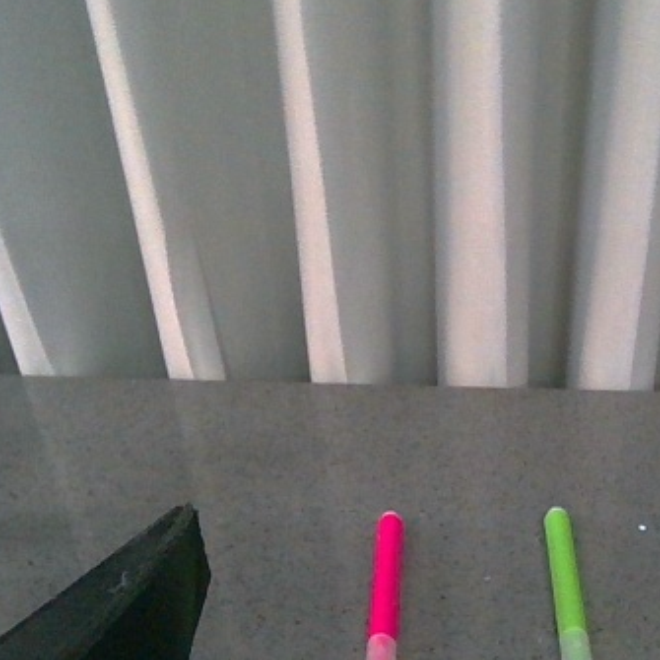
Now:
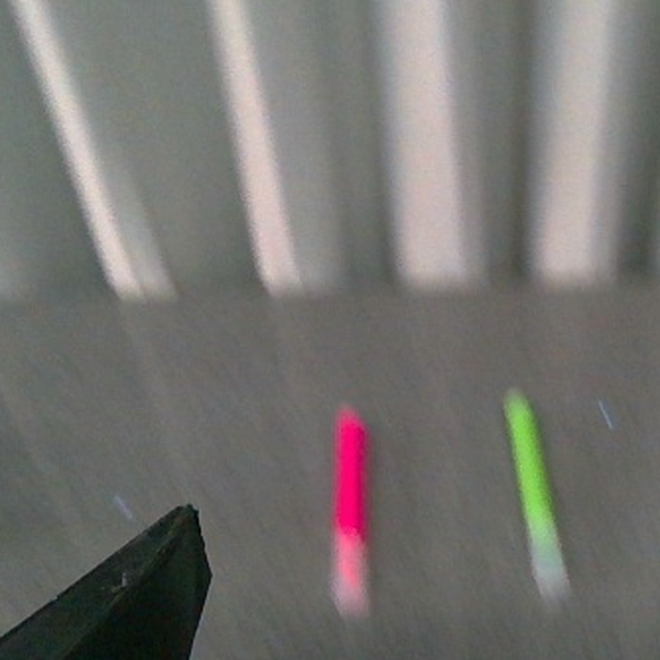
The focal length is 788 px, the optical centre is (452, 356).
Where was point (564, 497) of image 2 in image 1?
[598, 611]
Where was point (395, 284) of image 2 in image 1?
[439, 387]
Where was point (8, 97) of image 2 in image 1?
[90, 188]
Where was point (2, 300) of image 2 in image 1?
[63, 376]
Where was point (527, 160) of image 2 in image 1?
[574, 271]
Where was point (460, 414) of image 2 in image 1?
[497, 518]
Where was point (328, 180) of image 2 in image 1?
[381, 279]
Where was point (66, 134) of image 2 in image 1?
[140, 225]
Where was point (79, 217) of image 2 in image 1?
[143, 301]
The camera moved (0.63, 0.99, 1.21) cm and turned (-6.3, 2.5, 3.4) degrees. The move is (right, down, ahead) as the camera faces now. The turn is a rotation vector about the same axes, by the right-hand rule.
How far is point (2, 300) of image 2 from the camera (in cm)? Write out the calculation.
Same point in image 1: (63, 376)
Lens distortion: small
Corrected for the turn = (63, 376) rotated by (6.3, -2.5, -3.4) degrees = (18, 313)
Disparity in x = 18 - 2 = 16 px
Pixels from centre = 18 - 452 = -434 px
Depth = (focal length * move right - pixels from centre * move ahead) / disparity = (788 * 0.63 - (-434) * 1.21) / 16 = (496.44 - (-525.14)) / 16 = 1021.58 / 16 = 63.8 cm
